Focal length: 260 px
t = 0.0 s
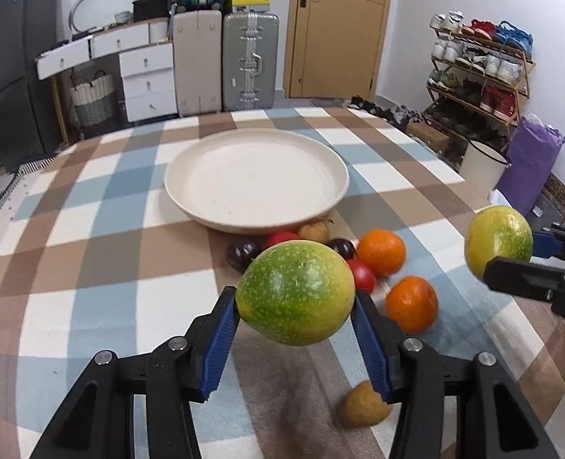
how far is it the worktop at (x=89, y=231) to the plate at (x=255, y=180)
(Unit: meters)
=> roughly 0.196 metres
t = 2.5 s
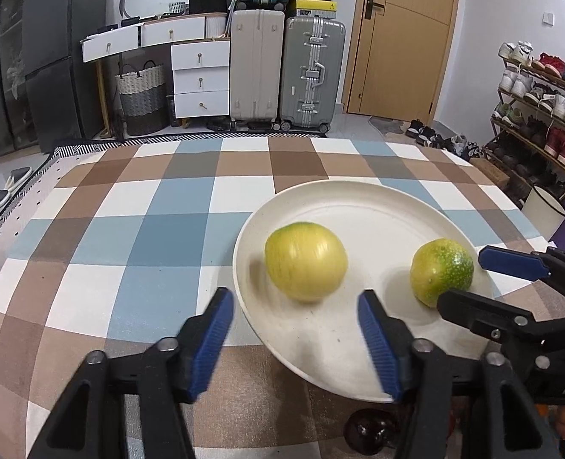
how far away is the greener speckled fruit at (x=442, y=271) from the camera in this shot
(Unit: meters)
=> roughly 0.137 metres
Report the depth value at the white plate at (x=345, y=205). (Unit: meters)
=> roughly 0.239 metres
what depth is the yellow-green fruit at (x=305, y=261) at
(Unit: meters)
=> roughly 0.137 metres
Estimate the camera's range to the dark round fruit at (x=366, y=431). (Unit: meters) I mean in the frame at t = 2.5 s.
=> roughly 0.093 metres
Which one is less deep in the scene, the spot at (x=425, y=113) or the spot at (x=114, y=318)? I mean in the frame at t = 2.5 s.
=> the spot at (x=114, y=318)
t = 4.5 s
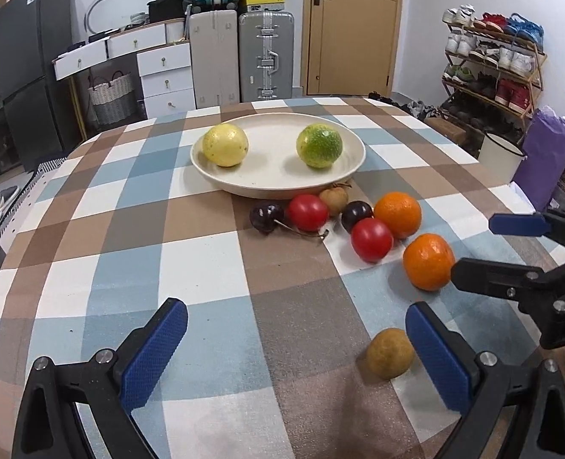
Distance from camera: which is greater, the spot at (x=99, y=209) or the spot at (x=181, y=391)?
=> the spot at (x=99, y=209)
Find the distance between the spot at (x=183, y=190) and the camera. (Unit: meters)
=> roughly 0.261 metres
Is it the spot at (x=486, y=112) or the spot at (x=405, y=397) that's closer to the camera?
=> the spot at (x=405, y=397)
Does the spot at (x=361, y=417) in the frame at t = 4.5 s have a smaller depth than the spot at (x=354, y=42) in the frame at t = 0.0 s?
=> yep
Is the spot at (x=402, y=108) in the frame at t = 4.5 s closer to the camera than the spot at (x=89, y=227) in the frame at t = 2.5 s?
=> nope
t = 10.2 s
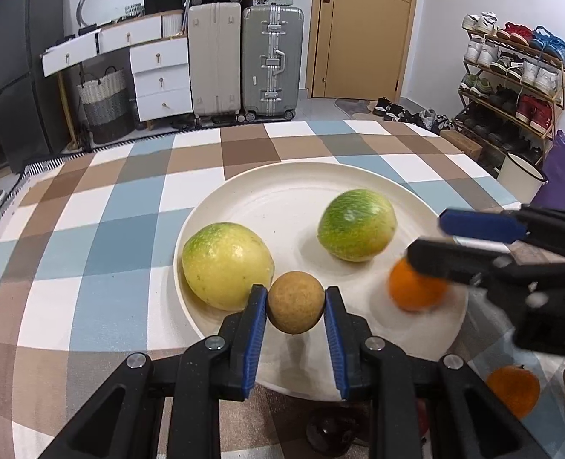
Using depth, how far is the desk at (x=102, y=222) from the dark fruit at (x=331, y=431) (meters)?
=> roughly 0.244 metres
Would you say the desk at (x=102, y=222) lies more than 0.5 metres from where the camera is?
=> nope
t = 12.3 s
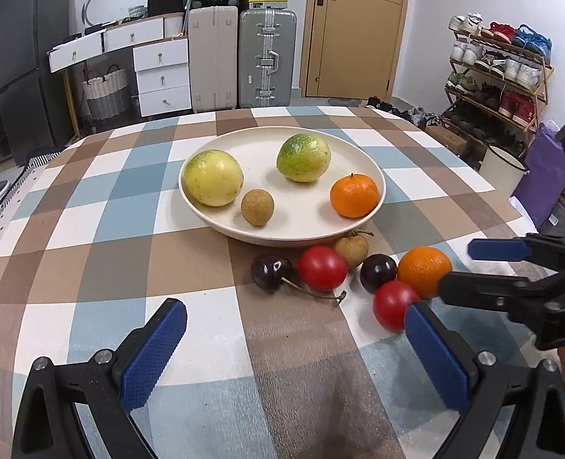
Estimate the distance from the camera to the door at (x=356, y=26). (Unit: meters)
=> roughly 1.647 metres
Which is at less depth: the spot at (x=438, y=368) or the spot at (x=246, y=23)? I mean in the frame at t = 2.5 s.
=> the spot at (x=438, y=368)
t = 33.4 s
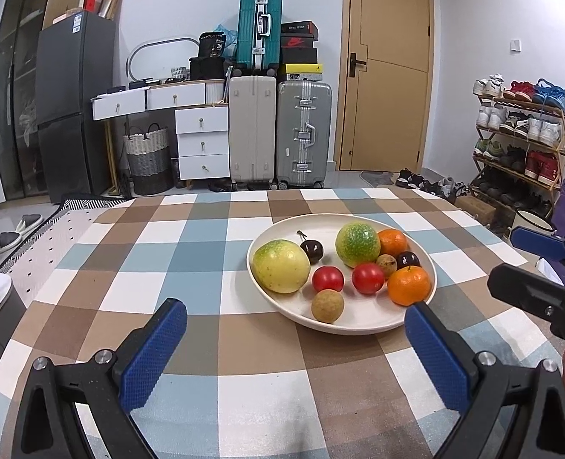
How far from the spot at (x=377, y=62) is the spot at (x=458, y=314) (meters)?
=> roughly 2.283 metres
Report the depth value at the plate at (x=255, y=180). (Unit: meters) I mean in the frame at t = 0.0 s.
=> roughly 0.292 metres
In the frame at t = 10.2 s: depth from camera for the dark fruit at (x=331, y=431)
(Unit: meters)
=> roughly 0.088 metres
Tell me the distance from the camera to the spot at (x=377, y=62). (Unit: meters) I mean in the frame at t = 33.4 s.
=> roughly 1.799 metres
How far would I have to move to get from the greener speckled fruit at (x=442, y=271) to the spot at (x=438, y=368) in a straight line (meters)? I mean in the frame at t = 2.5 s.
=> roughly 0.093 metres
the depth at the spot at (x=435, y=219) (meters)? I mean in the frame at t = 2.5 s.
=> roughly 0.215 metres
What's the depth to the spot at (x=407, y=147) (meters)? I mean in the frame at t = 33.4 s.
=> roughly 2.217 metres
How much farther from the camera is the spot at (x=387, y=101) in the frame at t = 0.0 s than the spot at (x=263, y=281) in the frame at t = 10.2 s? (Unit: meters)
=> 1.973 metres
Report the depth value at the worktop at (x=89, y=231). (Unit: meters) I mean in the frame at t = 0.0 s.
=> roughly 0.222 metres
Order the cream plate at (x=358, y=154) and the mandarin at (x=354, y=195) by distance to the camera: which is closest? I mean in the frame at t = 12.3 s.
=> the mandarin
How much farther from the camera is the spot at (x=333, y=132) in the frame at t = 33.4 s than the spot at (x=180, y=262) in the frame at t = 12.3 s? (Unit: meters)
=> 1.902 metres
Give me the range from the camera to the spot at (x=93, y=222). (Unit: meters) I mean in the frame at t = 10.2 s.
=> roughly 0.206 metres
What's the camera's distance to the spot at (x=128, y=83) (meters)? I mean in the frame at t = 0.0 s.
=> roughly 1.228 metres
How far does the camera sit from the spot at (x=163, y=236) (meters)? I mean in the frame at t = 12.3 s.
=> roughly 0.206 metres
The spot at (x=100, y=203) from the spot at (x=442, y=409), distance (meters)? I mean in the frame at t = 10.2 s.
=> roughly 0.303 metres
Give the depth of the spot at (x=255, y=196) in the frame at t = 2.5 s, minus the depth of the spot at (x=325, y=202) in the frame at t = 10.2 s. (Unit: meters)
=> 0.036 metres
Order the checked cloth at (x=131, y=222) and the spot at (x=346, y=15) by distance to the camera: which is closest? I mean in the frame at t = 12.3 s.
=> the checked cloth at (x=131, y=222)
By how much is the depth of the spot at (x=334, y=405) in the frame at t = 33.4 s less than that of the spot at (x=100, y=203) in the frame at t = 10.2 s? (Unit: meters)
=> 0.079 metres
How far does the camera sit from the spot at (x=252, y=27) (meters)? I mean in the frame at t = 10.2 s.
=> roughly 1.108 metres
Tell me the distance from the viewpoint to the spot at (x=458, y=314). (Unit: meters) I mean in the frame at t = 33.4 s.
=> roughly 0.212 metres
